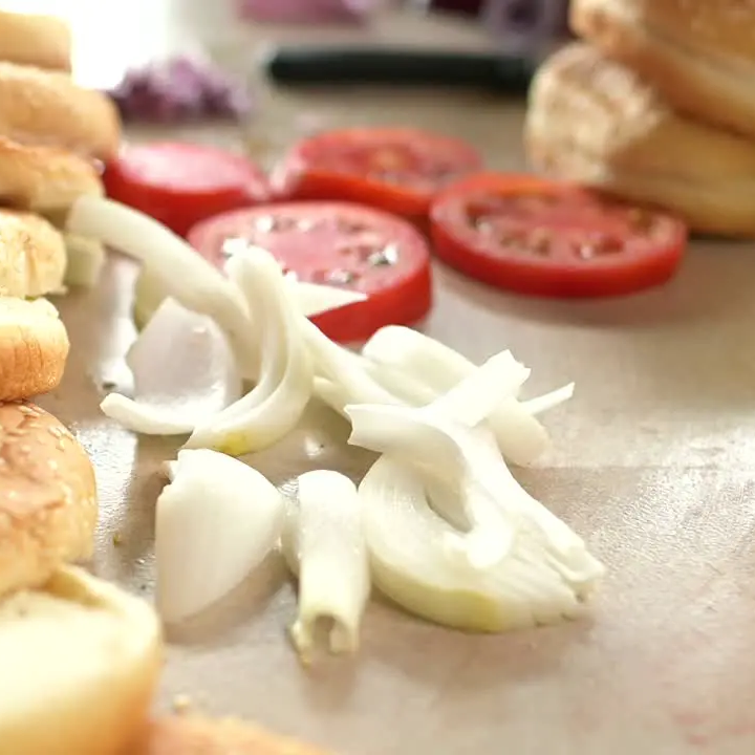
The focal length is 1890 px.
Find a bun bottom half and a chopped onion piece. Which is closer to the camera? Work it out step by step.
Bun bottom half: pixel (659, 151), depth ≈ 54.8 cm
Chopped onion piece: pixel (448, 575), depth ≈ 38.6 cm
Comparison: 38.6 < 54.8
Closer to the camera: chopped onion piece
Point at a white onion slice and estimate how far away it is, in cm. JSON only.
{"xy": [483, 477], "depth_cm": 40.2}
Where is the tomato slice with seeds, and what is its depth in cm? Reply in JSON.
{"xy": [553, 238], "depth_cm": 53.6}
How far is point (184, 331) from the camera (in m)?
0.463
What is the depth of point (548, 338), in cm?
49.9
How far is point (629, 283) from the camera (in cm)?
52.2
